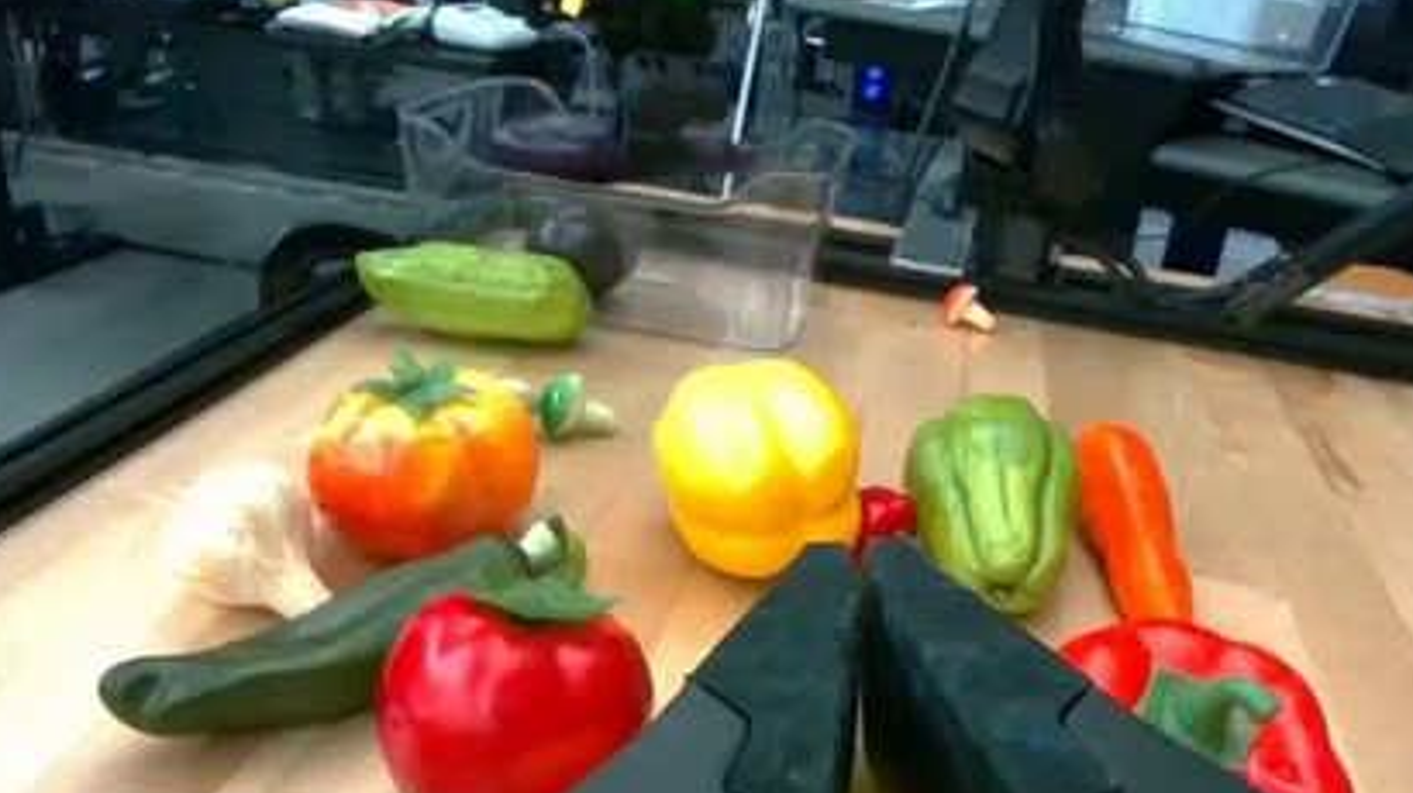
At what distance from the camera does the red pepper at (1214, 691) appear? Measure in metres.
0.266 metres
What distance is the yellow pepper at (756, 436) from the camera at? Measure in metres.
0.408 metres
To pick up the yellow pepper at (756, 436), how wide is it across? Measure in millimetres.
73 millimetres
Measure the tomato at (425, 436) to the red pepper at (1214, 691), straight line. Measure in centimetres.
26.4 centimetres
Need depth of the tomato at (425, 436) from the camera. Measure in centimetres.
39.1 centimetres
